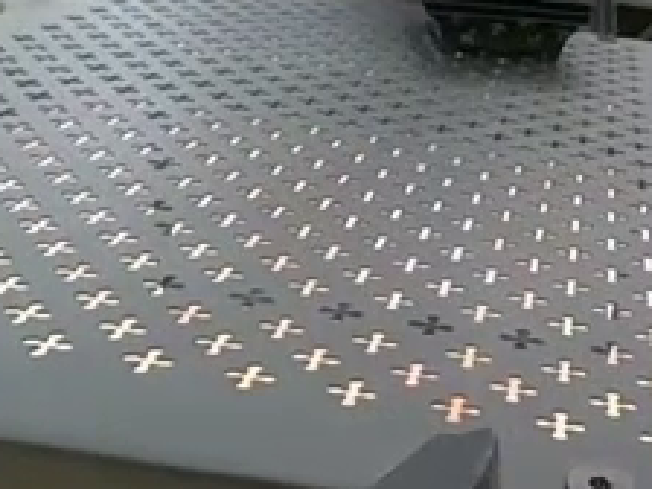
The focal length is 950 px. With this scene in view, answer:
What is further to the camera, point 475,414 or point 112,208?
point 112,208

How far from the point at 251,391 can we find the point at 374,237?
3.12 inches

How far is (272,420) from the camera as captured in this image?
164 mm

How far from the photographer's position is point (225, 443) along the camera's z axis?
0.158 meters

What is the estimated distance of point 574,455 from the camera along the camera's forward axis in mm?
155

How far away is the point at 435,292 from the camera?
21.3 centimetres

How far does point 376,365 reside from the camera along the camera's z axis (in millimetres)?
184

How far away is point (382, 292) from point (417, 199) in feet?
0.213

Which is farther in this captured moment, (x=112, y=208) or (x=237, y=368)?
(x=112, y=208)

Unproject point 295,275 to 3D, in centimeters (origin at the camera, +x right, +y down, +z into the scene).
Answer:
(-0.6, 0.7, 21.9)

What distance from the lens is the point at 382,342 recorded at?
0.631ft

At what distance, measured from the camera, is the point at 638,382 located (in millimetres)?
177

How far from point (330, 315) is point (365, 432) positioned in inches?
1.72

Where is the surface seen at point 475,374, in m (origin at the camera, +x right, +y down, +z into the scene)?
(0.029, 0.025, 0.181)

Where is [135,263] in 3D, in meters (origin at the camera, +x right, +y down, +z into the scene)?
(-0.041, 0.004, 0.223)

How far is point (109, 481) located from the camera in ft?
0.513

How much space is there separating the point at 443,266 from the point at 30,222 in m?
0.098

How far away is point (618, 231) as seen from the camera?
9.89 inches

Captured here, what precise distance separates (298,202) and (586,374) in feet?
0.355
